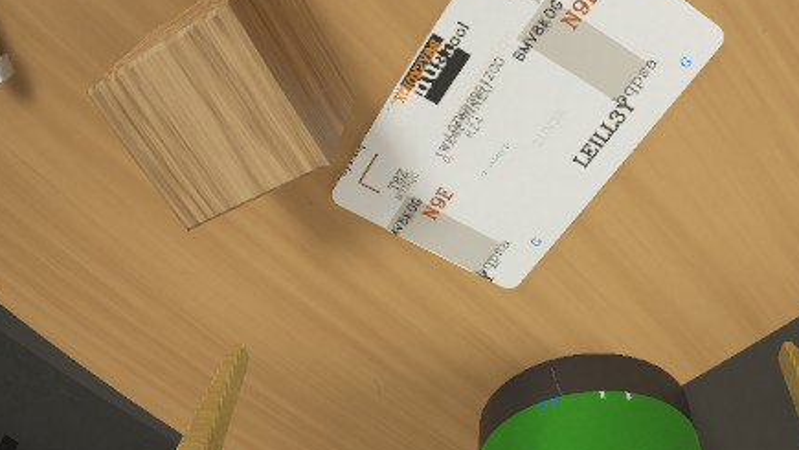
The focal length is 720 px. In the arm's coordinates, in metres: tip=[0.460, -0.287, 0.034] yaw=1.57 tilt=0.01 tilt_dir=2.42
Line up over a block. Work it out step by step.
Block: at (230, 98)
Spot straight below the gripper: (506, 133)
Error right in the picture ≈ -0.049 m
Error up in the picture ≈ 0.026 m
Picture right, in the arm's axes = (cos(yaw), sin(yaw)) = (cos(1.57), sin(1.57)) = (0.001, 1.000)
Picture up, in the arm's axes = (-sin(yaw), cos(yaw)) = (-1.000, 0.001)
Move = error right × picture right + error up × picture up = -0.049 × (0.001, 1.000) + 0.026 × (-1.000, 0.001) = (-0.026, -0.049) m
Target = tip + move = (0.460, -0.287) + (-0.026, -0.049) = (0.434, -0.336) m
Length of the move = √((-0.026)² + (-0.049)²) = 0.055 m
Lined up before moving (within 0.02 m)? 0.055 ≥ 0.02, so no
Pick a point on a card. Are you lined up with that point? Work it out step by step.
Card: at (526, 96)
Spot straight below the gripper: (506, 133)
Error right in the picture ≈ 0.005 m
Error up in the picture ≈ 0.010 m
Picture right, in the arm's axes = (cos(yaw), sin(yaw)) = (cos(1.57), sin(1.57)) = (0.001, 1.000)
Picture up, in the arm's axes = (-sin(yaw), cos(yaw)) = (-1.000, 0.001)
Move = error right × picture right + error up × picture up = 0.005 × (0.001, 1.000) + 0.010 × (-1.000, 0.001) = (-0.010, 0.005) m
Target = tip + move = (0.460, -0.287) + (-0.010, 0.005) = (0.450, -0.282) m
Length of the move = √((-0.010)² + 0.005²) = 0.011 m
Lined up (within 0.02 m)? 0.011 < 0.02, so yes
